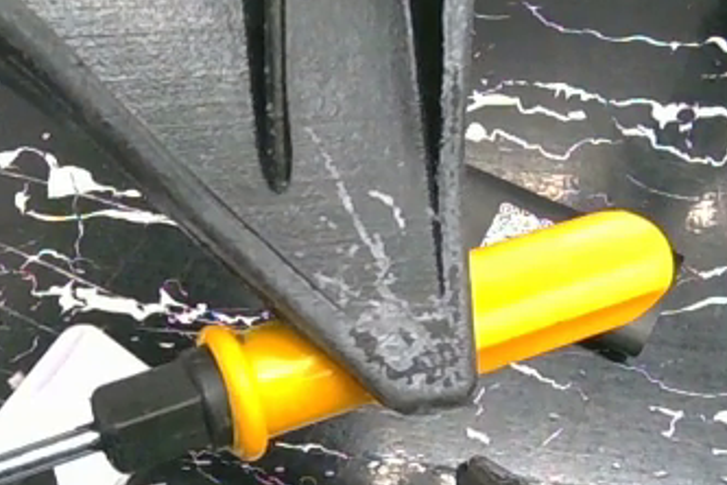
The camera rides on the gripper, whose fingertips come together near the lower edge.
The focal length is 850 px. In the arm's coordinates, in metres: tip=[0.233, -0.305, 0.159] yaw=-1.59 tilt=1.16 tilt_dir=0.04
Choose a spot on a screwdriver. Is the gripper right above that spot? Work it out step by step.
Screwdriver: at (555, 285)
Going straight down, the gripper lands at: (249, 478)
Error right in the picture ≈ 0.047 m
Error up in the picture ≈ 0.021 m
Picture right, in the arm's axes = (cos(yaw), sin(yaw)) = (cos(-1.59), sin(-1.59)) = (-0.019, -1.000)
Picture up, in the arm's axes = (-sin(yaw), cos(yaw)) = (1.000, -0.019)
Move = error right · picture right + error up · picture up = 0.047 · (-0.019, -1.000) + 0.021 · (1.000, -0.019) = (0.020, -0.047) m
New position = tip + move = (0.233, -0.305) + (0.020, -0.047) = (0.253, -0.352) m
Distance to move = √(0.020² + (-0.047)²) = 0.051 m
Lined up (within 0.02 m)? 0.051 ≥ 0.02, so no
